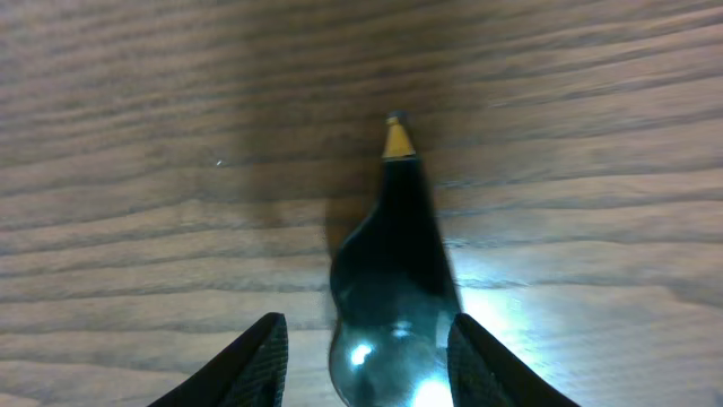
- How far back from the lens is the spot at 223,66? Round it. Tell me briefly.
- The distance between the lens and the spot at 223,66 is 5in.
- How far back from the lens is the spot at 281,29? Round it. Tell me briefly.
- The distance between the lens and the spot at 281,29 is 4in.
- How far back from the lens is the spot at 246,105? Round it. Tell me briefly.
- The distance between the lens and the spot at 246,105 is 5in.
- How far back from the lens is the spot at 538,29? Round it. Tell me briefly.
- The distance between the lens and the spot at 538,29 is 4in.
